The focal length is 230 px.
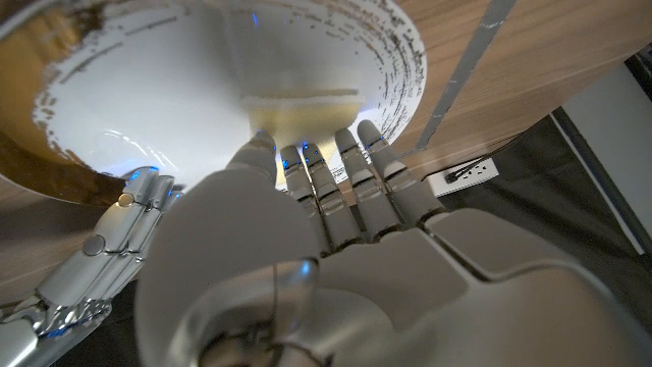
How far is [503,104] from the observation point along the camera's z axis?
27.0cm

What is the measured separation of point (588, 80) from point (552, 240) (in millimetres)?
363

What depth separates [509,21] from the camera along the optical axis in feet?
0.478

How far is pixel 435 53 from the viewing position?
151 mm

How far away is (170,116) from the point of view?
0.126m

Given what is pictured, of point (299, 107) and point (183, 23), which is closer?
point (183, 23)

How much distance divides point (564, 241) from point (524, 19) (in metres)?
0.562

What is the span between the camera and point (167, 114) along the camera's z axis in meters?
0.124

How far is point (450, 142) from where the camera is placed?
345 millimetres

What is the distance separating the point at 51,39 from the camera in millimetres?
83

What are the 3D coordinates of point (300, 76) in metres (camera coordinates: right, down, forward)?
(-0.011, -0.055, 0.121)

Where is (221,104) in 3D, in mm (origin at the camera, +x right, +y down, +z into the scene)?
(-56, -44, 127)

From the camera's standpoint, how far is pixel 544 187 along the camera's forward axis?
0.516 m

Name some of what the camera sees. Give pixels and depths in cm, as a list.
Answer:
- pale yellow sponge (302, 108): 14.1 cm

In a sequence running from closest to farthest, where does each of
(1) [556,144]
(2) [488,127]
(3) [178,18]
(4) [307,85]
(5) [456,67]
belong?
(3) [178,18], (4) [307,85], (5) [456,67], (2) [488,127], (1) [556,144]

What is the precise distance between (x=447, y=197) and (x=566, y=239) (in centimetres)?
24.1

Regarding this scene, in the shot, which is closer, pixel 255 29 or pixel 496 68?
pixel 255 29
